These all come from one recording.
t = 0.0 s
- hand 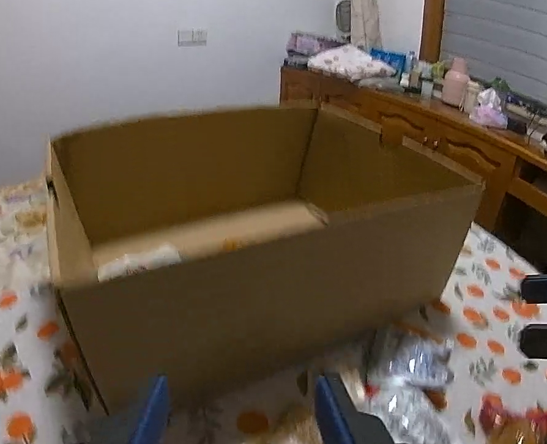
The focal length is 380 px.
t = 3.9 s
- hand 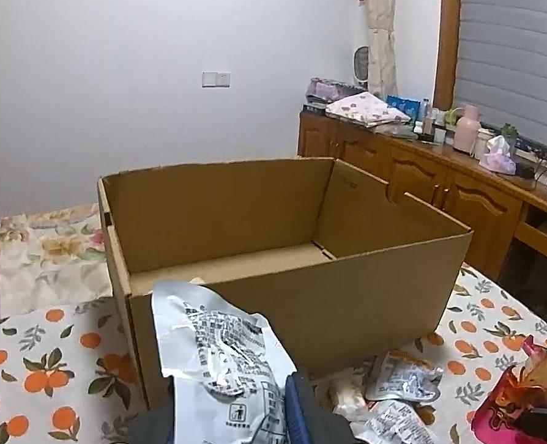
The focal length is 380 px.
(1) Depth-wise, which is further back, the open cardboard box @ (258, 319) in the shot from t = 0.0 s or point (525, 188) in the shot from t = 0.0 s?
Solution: point (525, 188) in the shot from t = 0.0 s
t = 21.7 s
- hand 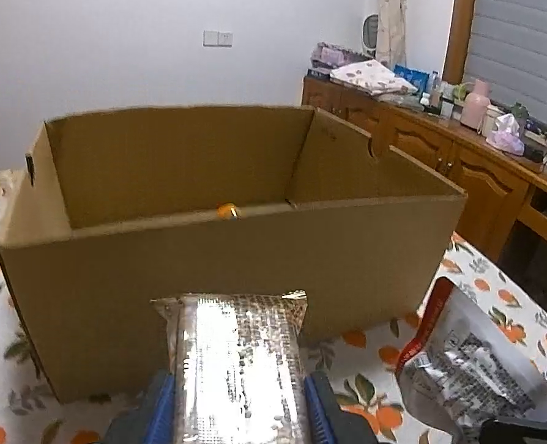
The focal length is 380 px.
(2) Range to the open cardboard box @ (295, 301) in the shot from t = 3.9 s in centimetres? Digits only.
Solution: 23.5
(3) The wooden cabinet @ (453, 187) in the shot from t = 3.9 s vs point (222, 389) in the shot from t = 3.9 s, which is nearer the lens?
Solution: point (222, 389) in the shot from t = 3.9 s
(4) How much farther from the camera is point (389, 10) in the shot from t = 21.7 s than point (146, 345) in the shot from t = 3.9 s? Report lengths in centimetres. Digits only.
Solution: 162.6
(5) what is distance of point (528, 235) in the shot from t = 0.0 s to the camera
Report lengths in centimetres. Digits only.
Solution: 138.4
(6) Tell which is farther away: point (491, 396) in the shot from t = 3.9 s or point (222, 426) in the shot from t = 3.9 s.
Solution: point (491, 396) in the shot from t = 3.9 s
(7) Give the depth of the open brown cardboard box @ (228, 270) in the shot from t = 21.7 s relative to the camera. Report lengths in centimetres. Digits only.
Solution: 19.0
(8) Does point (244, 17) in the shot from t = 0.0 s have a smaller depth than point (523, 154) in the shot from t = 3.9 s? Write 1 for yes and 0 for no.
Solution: 0
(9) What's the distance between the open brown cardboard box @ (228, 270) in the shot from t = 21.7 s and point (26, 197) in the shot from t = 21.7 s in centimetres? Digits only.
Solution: 13.2
